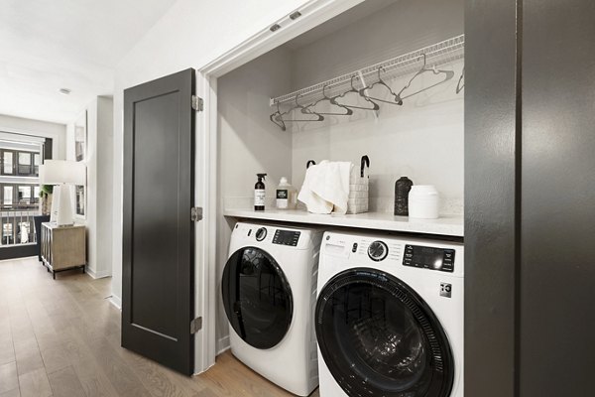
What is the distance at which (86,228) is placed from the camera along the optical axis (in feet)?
13.4

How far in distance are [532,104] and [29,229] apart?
696cm

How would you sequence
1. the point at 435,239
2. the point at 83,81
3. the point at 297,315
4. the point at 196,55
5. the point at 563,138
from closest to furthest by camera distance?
the point at 563,138 → the point at 435,239 → the point at 297,315 → the point at 196,55 → the point at 83,81

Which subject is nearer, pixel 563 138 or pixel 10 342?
pixel 563 138

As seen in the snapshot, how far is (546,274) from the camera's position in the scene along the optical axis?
0.55m

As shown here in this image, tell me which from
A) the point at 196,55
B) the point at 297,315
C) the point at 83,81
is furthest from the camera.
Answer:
the point at 83,81

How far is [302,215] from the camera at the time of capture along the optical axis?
1.58m

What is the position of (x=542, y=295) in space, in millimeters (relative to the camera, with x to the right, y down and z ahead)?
(500, 197, 560)

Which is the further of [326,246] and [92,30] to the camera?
[92,30]

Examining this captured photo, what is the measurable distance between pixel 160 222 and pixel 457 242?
1.77 metres

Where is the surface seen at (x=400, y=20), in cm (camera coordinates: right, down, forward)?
(70, -121, 187)

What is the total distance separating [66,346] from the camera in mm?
2064

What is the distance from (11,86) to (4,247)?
111 inches

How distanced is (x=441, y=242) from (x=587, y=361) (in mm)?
619

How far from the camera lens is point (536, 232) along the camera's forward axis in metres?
0.57

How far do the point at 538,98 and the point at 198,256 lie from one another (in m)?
1.77

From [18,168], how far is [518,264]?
272 inches

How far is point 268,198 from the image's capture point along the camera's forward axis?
7.69 feet

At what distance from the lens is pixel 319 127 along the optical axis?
2.34 metres

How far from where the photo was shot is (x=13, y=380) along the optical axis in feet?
5.53

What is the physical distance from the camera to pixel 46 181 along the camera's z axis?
3.84 metres

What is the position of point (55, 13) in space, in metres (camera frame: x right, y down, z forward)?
(-1.81, -1.38, 2.06)

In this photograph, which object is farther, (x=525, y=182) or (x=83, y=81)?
(x=83, y=81)
